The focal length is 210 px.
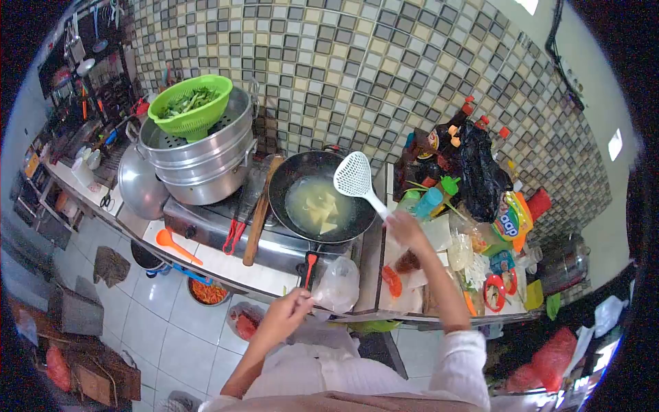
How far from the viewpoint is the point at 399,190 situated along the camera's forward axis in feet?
2.497

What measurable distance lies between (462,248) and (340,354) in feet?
1.640

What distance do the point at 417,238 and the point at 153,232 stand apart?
0.907 meters

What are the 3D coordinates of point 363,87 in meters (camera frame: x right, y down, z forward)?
(0.134, -0.394, 0.573)

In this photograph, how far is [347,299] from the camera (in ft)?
1.955

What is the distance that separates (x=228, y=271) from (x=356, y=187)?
0.526 meters

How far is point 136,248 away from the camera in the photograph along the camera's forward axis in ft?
3.358

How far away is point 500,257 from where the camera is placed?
630 mm

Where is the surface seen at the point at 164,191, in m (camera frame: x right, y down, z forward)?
(-0.594, -0.080, 0.634)

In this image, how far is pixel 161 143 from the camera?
0.477 metres

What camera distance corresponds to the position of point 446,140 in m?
0.546

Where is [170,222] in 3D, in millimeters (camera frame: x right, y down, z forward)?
(-578, 40, 659)

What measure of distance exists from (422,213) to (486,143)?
300 millimetres

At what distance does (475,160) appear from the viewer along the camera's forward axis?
1.579ft

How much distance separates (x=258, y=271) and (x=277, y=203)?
0.792 feet

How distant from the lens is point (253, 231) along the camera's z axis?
0.639m

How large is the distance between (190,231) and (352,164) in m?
0.612

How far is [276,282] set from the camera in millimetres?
687
